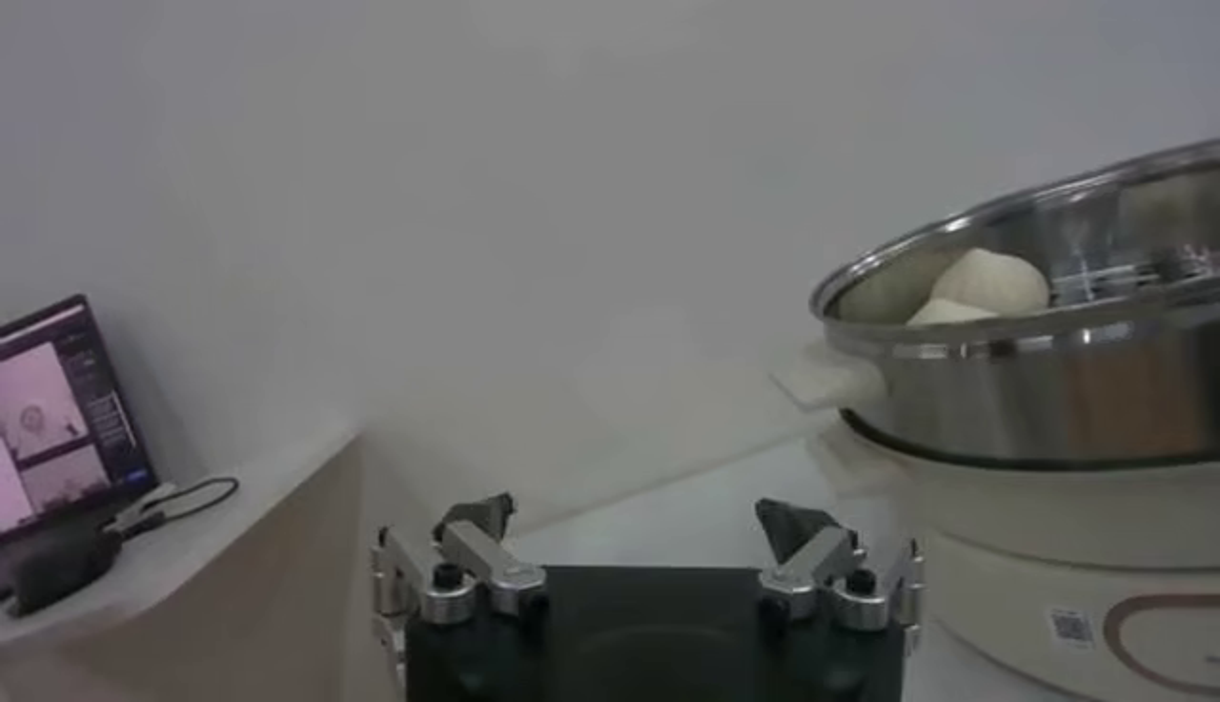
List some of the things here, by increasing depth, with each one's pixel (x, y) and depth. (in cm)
- white electric steamer pot: [1062, 462]; 26.8 cm
- white steamed bun: [936, 311]; 36.9 cm
- white steamed bun: [980, 279]; 43.3 cm
- black electronic device: [73, 561]; 50.3 cm
- laptop: [73, 454]; 74.3 cm

